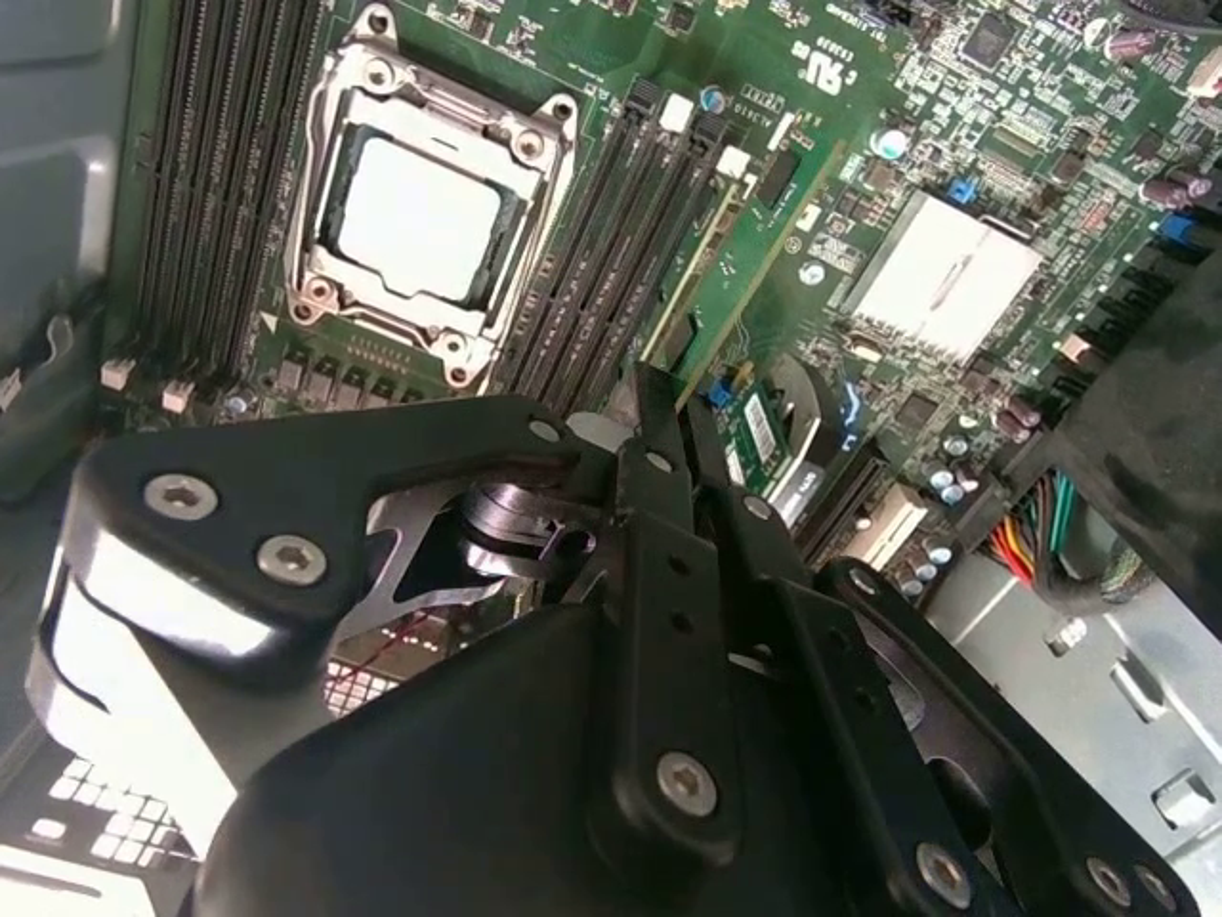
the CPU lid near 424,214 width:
44 mm.
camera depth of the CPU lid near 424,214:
231 mm.
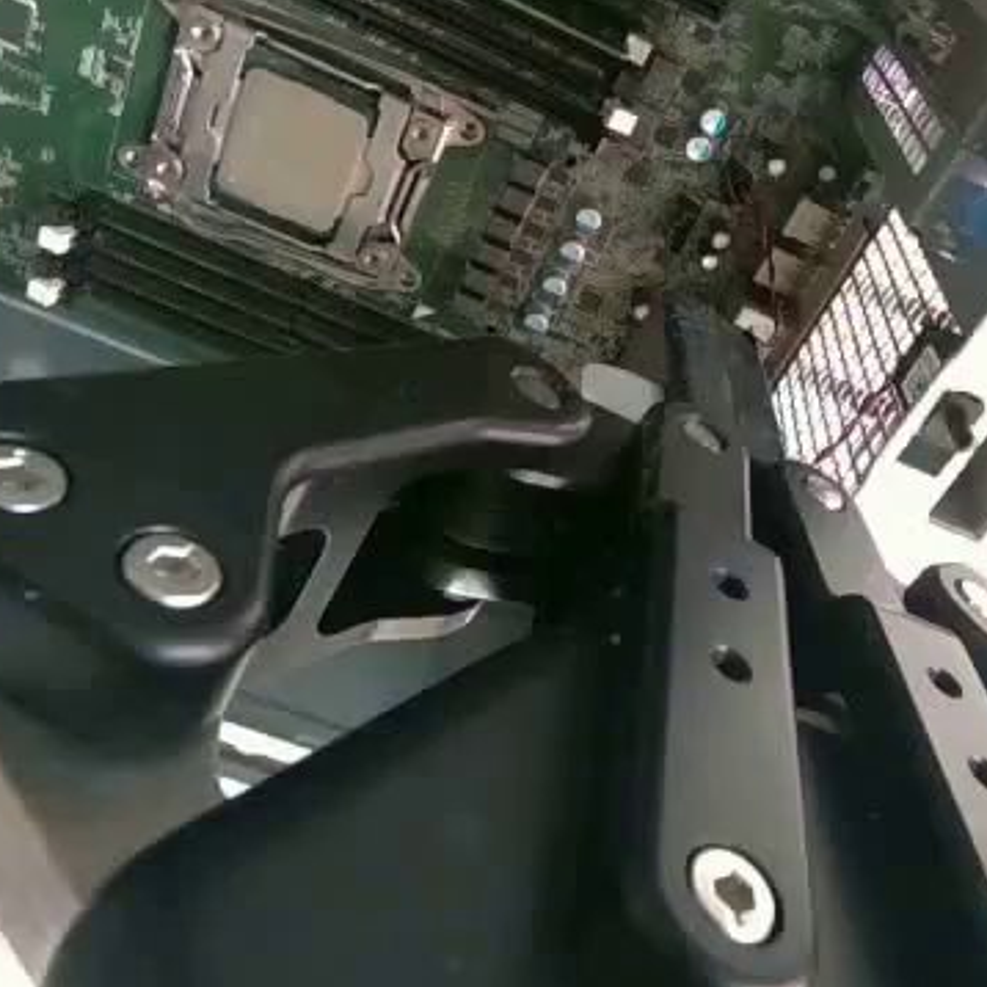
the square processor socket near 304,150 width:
44 mm.
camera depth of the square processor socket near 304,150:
336 mm.
